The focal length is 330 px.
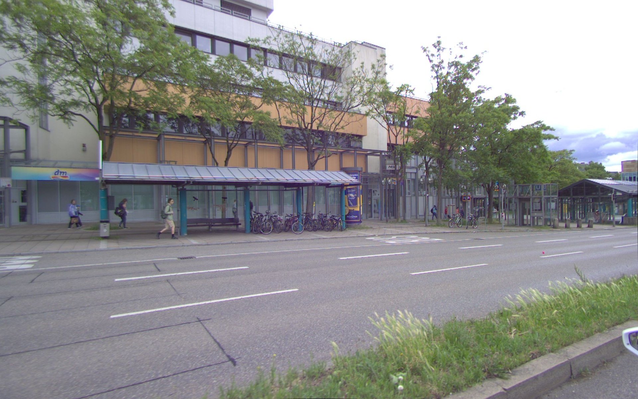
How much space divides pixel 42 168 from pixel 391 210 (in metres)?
30.9

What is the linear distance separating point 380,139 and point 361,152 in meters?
6.10

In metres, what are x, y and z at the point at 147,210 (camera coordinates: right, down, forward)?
(-12.76, 0.63, 24.01)

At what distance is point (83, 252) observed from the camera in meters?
11.0

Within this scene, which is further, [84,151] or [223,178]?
[84,151]

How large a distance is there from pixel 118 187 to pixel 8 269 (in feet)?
53.8

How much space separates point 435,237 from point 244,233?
33.0 feet

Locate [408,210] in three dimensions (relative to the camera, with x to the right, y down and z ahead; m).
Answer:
(10.32, 1.03, 38.76)

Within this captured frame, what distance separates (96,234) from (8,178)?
317 inches

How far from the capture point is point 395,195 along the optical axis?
102ft

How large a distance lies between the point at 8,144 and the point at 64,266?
18.1 m

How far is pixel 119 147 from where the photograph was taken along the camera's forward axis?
2299 centimetres

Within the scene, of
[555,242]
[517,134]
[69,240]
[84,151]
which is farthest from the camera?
[517,134]

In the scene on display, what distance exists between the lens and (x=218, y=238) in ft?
48.2

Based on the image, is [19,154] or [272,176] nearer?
[272,176]

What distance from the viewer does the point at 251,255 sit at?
10468mm

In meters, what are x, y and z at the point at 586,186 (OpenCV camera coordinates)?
(32.71, -1.89, 40.42)

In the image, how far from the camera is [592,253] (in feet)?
35.7

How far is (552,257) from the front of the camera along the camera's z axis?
9794 mm

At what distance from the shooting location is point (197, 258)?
9.80 metres

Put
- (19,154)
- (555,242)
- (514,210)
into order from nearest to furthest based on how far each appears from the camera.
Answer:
(555,242) → (19,154) → (514,210)

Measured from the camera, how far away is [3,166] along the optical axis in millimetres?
19854
